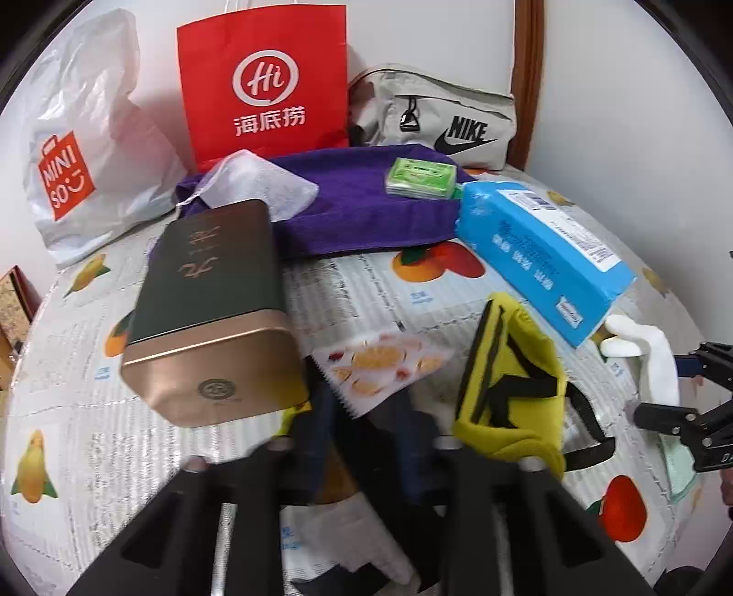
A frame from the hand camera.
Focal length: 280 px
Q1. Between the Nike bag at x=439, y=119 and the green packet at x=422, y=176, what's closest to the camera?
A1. green packet

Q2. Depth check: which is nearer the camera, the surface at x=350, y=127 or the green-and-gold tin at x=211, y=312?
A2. green-and-gold tin at x=211, y=312

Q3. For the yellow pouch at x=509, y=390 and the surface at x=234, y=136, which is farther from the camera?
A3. surface at x=234, y=136

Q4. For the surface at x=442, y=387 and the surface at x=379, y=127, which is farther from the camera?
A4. surface at x=379, y=127

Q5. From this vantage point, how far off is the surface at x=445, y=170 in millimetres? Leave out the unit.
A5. 284

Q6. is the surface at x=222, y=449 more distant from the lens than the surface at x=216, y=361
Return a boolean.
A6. true

